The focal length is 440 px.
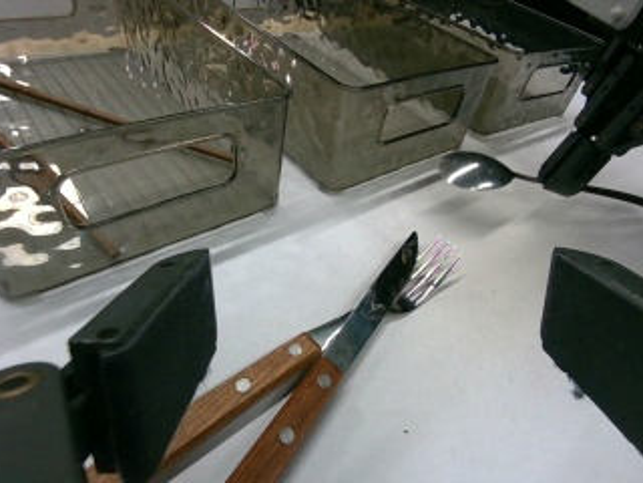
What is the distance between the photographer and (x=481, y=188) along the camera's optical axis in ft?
0.92

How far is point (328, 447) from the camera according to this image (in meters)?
0.17

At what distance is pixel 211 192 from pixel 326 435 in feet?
0.44

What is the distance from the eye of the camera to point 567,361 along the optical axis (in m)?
0.09

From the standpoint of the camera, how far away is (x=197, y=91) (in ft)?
1.03

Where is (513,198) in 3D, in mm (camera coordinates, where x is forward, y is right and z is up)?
(324, 147, 33)

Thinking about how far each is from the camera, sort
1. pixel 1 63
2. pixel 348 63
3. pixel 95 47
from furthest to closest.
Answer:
1. pixel 348 63
2. pixel 95 47
3. pixel 1 63

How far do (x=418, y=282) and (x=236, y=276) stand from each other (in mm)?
101

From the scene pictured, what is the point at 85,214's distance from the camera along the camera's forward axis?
0.814ft

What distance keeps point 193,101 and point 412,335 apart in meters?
0.23

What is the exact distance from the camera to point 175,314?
79 mm

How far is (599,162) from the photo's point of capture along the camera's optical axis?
0.27m

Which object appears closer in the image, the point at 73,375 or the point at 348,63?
the point at 73,375

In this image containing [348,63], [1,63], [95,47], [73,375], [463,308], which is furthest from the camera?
[348,63]

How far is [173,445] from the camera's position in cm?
15.9

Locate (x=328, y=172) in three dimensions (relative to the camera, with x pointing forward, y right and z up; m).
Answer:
(0.284, 0.005, 0.045)

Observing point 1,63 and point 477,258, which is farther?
point 1,63

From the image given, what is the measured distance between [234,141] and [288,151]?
0.313ft

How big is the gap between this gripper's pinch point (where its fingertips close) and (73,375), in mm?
71

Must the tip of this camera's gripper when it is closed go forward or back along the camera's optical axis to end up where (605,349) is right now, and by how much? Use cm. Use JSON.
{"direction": "back", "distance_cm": 3.5}

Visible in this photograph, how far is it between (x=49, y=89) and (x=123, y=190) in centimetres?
14.1

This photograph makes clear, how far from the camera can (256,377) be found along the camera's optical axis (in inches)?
7.10

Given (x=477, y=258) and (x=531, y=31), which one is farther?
(x=531, y=31)

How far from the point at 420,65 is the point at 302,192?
7.08 inches

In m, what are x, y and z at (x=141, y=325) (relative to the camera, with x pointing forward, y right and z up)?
(0.068, -0.028, -0.013)

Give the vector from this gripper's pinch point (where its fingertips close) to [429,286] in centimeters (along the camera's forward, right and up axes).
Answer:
(13.3, 4.5, -1.9)

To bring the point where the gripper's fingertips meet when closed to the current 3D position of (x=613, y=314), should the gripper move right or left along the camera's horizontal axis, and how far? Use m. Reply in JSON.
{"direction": "right", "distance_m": 0.035}
